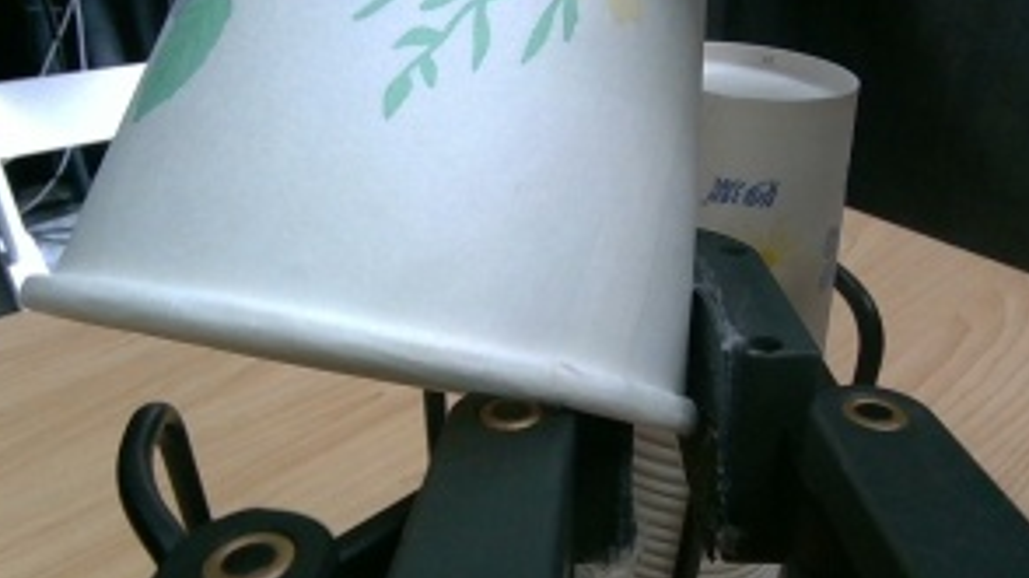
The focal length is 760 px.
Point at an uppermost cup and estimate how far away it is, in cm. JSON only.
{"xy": [393, 208], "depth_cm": 7.4}
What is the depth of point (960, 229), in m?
1.338
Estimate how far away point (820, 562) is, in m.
0.071
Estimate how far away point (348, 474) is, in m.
0.321
